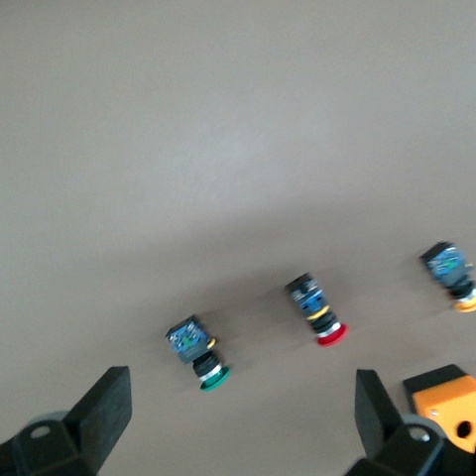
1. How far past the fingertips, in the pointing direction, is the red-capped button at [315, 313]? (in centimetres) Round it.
25 centimetres
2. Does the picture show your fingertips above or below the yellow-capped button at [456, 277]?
below
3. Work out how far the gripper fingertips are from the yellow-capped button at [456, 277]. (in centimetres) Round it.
35 centimetres
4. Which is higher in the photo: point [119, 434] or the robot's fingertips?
the robot's fingertips
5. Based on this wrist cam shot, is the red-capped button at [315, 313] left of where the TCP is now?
nope
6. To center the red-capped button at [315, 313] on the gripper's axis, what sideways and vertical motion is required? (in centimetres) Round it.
right 6 centimetres, then down 5 centimetres
